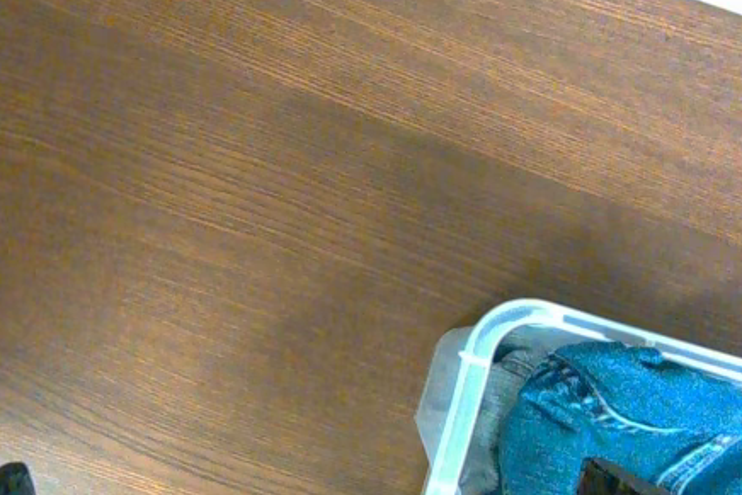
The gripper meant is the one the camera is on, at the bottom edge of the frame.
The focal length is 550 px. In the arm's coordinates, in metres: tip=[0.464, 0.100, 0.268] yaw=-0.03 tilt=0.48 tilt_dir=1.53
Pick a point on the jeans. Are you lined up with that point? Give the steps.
Jeans: pixel (616, 405)
Going straight down, the gripper lands at: (305, 353)
Error right in the picture ≈ 0.135 m
Error up in the picture ≈ -0.009 m
Picture right, in the arm's axes = (cos(yaw), sin(yaw)) = (cos(-0.03), sin(-0.03)) = (1.000, -0.030)
Picture up, in the arm's axes = (-sin(yaw), cos(yaw)) = (0.030, 1.000)
Move = error right × picture right + error up × picture up = 0.135 × (1.000, -0.030) + (-0.009) × (0.030, 1.000) = (0.135, -0.013) m
Goal = tip + move = (0.464, 0.100) + (0.135, -0.013) = (0.599, 0.087) m
Length of the move = √(0.135² + (-0.013)²) = 0.136 m
Lined up (within 0.02 m)? 0.136 ≥ 0.02, so no
